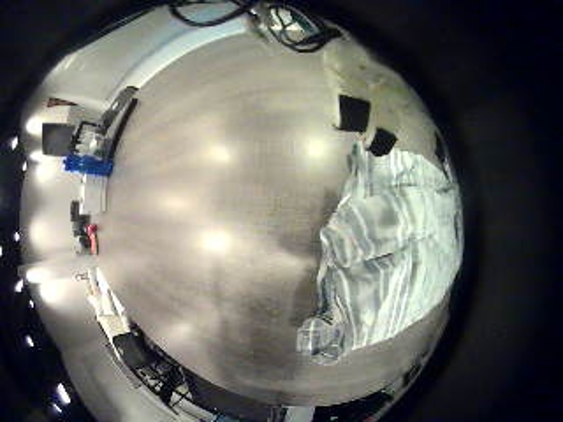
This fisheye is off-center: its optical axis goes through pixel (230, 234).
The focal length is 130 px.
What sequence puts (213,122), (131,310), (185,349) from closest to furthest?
(213,122) → (185,349) → (131,310)

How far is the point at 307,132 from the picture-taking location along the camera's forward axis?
0.401ft

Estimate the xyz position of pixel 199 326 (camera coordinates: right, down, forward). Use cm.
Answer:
(-5.6, 17.6, 21.6)

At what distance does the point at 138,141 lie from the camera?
0.298 metres

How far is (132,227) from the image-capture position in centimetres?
30.4

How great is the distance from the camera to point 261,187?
0.155 metres

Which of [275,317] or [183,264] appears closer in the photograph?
[275,317]

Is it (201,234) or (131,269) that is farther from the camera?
(131,269)

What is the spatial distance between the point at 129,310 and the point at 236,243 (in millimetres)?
531

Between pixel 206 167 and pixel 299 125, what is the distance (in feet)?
0.478

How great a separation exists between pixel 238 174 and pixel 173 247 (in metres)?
0.167

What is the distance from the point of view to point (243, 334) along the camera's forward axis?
0.176 m

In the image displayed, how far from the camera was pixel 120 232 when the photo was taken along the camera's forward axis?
35.1 centimetres

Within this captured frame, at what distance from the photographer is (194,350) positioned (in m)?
0.233

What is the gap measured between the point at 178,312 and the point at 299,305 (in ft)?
0.755

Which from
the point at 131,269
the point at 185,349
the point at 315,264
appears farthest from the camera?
the point at 131,269

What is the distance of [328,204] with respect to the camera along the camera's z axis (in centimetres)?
12.2

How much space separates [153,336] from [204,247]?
0.389 m

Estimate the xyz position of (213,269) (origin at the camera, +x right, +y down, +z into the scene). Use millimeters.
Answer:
(-23, 54, 193)

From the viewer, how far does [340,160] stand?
0.358 feet

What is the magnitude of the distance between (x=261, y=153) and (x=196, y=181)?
108mm

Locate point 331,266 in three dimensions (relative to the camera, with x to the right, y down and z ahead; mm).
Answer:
(95, 30, 101)
